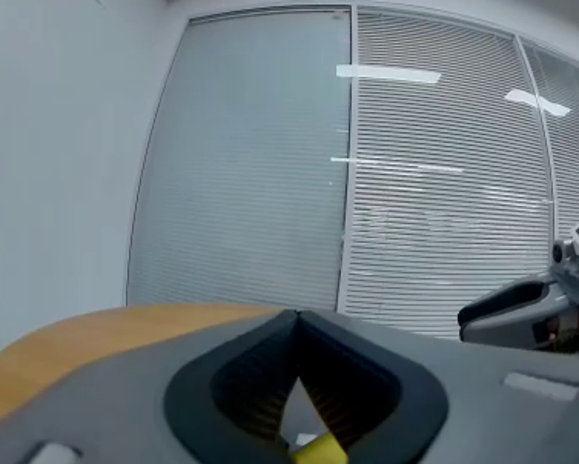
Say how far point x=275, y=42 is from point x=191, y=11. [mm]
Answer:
840
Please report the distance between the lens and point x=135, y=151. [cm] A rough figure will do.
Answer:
119
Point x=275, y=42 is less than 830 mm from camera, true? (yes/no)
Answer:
no
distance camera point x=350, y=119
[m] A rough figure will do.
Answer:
1.00
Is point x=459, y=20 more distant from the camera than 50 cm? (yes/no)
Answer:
yes
